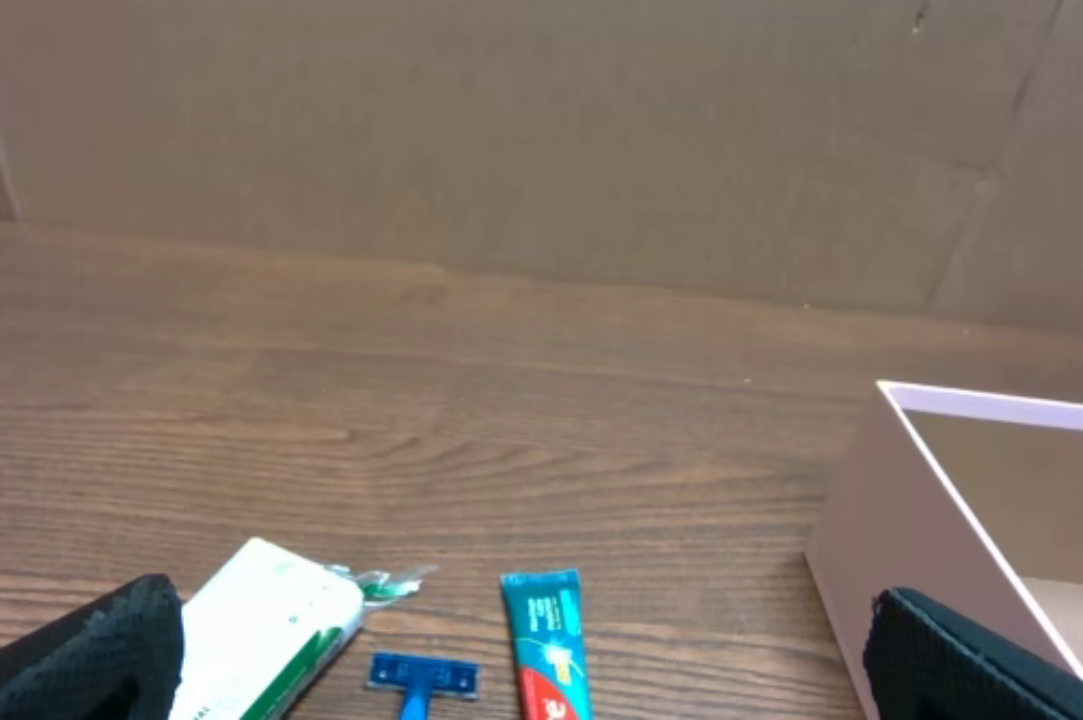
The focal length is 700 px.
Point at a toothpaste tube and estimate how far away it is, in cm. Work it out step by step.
Position in the image: (540, 596)
Edges: (519, 664), (586, 658)
Size in the image = sqrt((586 - 519)^2 + (664 - 658)^2) = 67 px
Actual size ≈ 2.6 cm
Depth = focal length * actual size / size in the image = 700 * 2.6 / 67 = 27.2 cm
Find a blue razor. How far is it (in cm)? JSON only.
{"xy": [421, 675], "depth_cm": 26.0}
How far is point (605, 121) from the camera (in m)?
0.549
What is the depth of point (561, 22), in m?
0.512
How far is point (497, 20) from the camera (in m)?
0.511
